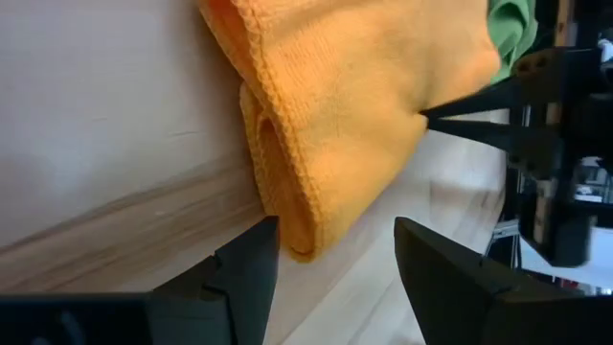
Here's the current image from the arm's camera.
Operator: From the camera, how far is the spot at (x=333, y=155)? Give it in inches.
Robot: Depth: 4.7 in.
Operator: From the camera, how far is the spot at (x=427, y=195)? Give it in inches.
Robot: Depth: 10.1 in.
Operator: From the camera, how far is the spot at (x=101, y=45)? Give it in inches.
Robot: Depth: 2.7 in.
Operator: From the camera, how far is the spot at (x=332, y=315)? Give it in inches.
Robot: Depth: 6.3 in.
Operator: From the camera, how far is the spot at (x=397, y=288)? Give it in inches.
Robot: Depth: 8.9 in.
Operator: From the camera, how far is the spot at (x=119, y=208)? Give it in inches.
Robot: Depth: 3.0 in.
